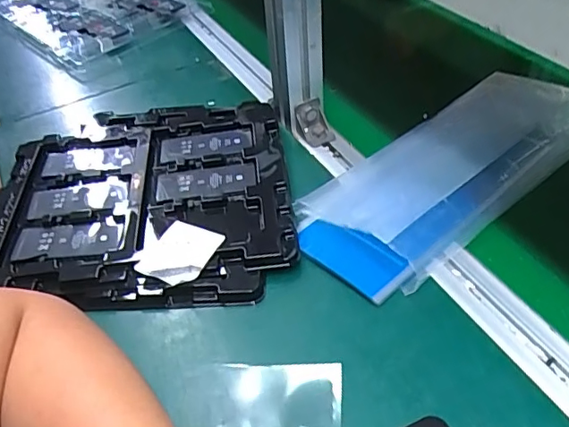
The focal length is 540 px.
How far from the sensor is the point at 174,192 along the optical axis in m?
0.491

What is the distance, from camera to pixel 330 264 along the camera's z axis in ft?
1.391

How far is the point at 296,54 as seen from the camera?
530 millimetres

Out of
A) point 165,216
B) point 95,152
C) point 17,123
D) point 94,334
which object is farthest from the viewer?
point 17,123

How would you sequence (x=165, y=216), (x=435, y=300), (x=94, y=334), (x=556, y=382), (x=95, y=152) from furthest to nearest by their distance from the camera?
(x=95, y=152) → (x=165, y=216) → (x=435, y=300) → (x=556, y=382) → (x=94, y=334)

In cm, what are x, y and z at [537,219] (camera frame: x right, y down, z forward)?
(20.8, 0.5, 45.3)

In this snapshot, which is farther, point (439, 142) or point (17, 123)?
point (17, 123)

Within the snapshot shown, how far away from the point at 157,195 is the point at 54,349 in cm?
22.1

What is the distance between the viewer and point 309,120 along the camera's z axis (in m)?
0.558

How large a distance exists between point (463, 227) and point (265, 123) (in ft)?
0.747

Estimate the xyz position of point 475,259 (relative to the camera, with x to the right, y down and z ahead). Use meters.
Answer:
(0.149, 0.036, 0.426)

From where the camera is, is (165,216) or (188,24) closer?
(165,216)

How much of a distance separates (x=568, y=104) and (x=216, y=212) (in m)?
0.319

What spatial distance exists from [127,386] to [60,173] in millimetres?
298

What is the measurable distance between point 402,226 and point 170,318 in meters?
0.188

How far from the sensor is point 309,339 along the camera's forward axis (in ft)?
1.230

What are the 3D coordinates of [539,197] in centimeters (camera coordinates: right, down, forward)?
(21.8, -1.4, 47.1)

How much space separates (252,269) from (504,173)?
0.218m

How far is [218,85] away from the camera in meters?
0.657

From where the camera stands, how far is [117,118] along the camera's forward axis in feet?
1.915

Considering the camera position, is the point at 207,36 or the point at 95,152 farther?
the point at 207,36

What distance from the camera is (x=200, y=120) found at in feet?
1.839

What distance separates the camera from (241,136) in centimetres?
54.7
